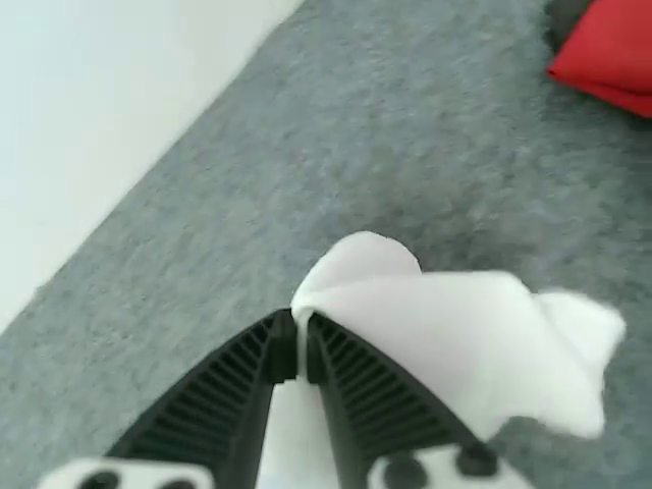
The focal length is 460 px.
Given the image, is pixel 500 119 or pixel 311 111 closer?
pixel 500 119

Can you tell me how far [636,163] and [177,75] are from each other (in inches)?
14.03

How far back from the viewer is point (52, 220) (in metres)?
0.389

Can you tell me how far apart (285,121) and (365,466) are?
0.355 metres

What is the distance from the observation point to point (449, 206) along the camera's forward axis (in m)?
0.321

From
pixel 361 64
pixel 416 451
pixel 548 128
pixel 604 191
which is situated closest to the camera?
pixel 416 451

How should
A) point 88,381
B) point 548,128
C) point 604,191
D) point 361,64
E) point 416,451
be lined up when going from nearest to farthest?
point 416,451, point 604,191, point 548,128, point 88,381, point 361,64

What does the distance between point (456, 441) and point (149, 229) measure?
1.200ft

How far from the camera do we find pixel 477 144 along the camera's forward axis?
1.092ft

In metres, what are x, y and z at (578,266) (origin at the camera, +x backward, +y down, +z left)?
(-0.279, 0.013, -0.154)

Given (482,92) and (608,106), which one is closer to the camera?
(608,106)

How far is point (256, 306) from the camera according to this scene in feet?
1.105

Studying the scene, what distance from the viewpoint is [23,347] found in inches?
15.35

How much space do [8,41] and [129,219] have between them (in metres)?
0.159

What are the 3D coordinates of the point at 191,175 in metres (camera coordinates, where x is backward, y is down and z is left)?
(-0.409, -0.061, 0.118)

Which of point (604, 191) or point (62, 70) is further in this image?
point (62, 70)

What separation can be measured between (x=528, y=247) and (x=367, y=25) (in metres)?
0.248

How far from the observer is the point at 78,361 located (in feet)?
1.203

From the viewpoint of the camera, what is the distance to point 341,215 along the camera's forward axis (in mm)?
344

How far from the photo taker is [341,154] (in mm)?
367

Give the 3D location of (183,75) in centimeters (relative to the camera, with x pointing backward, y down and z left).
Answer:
(-40.6, -14.9, 12.3)

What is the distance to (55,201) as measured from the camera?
1.251ft

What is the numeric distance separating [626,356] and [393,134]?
0.213m
